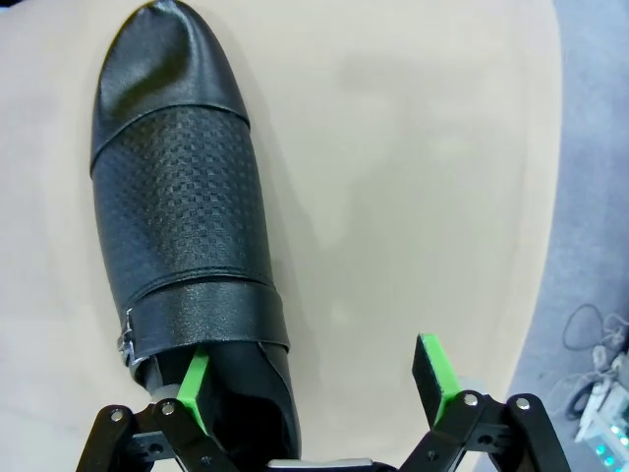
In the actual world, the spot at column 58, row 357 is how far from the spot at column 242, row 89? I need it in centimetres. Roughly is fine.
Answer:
It's about 25 cm.
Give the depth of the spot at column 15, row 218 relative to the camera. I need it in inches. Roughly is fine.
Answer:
Close to 8 in.
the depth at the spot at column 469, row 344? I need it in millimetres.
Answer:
Roughly 230 mm from the viewpoint.
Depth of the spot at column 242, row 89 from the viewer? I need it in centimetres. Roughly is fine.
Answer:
It's roughly 18 cm from the lens.
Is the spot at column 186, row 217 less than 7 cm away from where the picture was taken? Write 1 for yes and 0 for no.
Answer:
0
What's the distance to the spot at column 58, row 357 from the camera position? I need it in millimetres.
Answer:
Roughly 230 mm from the viewpoint.
